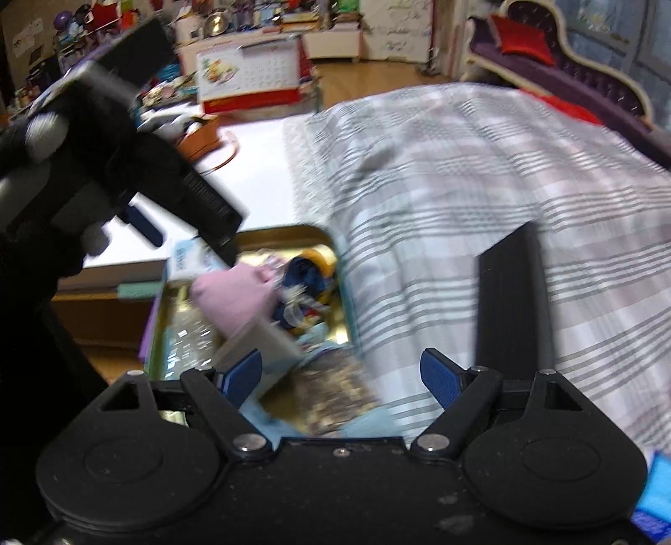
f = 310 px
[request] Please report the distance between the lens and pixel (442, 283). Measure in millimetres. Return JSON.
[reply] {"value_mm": 255}
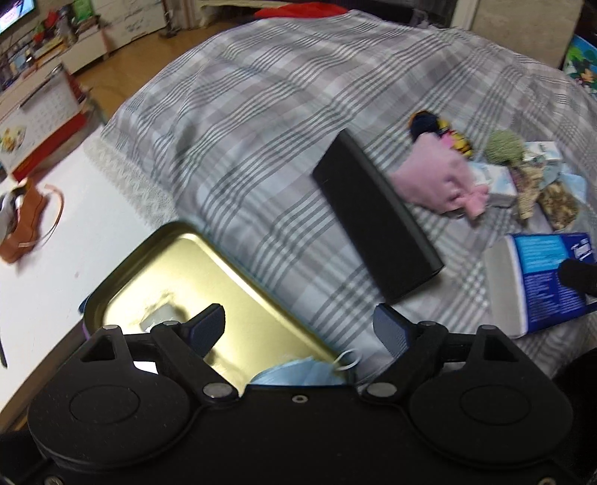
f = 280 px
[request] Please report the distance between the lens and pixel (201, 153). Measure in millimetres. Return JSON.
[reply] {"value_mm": 336}
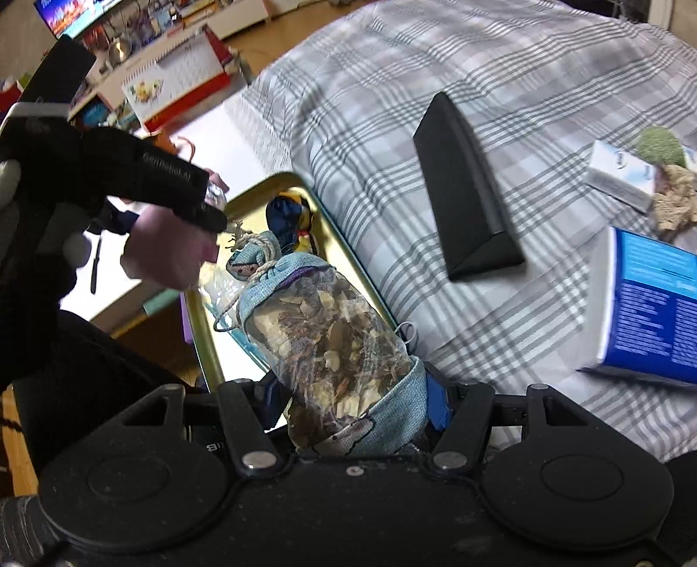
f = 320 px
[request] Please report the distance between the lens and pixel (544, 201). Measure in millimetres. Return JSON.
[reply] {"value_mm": 249}
